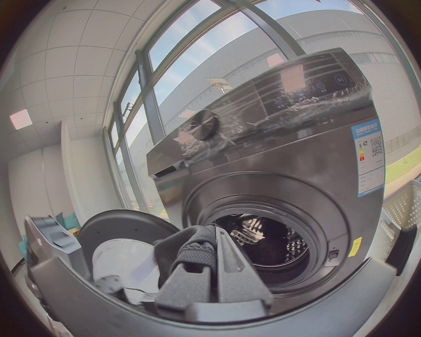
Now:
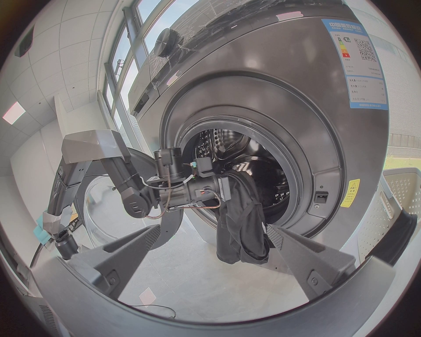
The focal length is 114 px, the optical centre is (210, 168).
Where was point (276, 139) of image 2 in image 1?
[301, 222]
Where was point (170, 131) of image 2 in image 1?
[197, 204]
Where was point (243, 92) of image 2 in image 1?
[278, 189]
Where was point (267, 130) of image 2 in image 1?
[295, 216]
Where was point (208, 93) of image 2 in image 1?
[245, 183]
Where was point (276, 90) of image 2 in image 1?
[305, 189]
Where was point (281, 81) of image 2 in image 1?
[310, 183]
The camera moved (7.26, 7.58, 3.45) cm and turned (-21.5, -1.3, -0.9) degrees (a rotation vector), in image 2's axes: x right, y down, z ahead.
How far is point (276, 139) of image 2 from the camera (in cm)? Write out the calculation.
Same point in image 1: (301, 222)
Lens distortion: too large to triangulate
Estimated depth ~ 14.5 cm
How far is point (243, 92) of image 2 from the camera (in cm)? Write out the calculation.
Same point in image 1: (278, 189)
Lens distortion: too large to triangulate
Estimated depth ~ 13.7 cm
